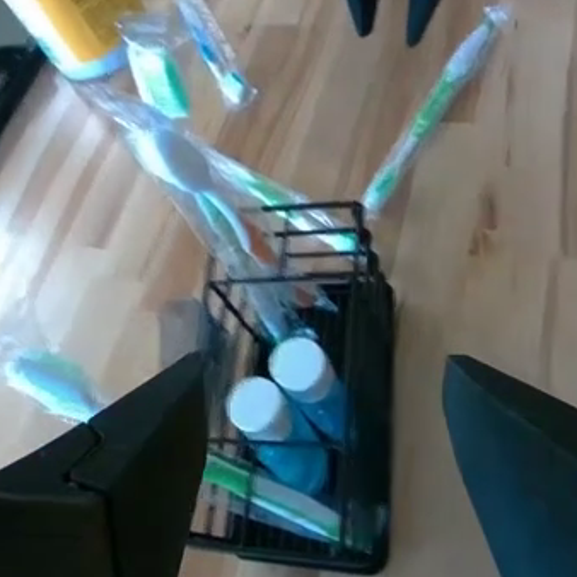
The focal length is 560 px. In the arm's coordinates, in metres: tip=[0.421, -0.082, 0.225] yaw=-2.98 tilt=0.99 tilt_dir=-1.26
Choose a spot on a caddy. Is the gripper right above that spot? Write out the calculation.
Caddy: pixel (297, 425)
Going straight down, the gripper lands at: (391, 567)
Offset right in the picture ≈ -0.028 m
Offset up in the picture ≈ 0.041 m
Picture right, in the arm's axes = (cos(yaw), sin(yaw)) = (cos(-2.98), sin(-2.98)) = (-0.987, -0.161)
Picture up, in the arm's axes = (-sin(yaw), cos(yaw)) = (0.161, -0.987)
Move = offset right × picture right + offset up × picture up = -0.028 × (-0.987, -0.161) + 0.041 × (0.161, -0.987) = (0.034, -0.036) m
New position = tip + move = (0.421, -0.082) + (0.034, -0.036) = (0.455, -0.118) m
Distance to move = √(0.034² + (-0.036)²) = 0.050 m
Lined up (within 0.02 m)? 0.050 ≥ 0.02, so no
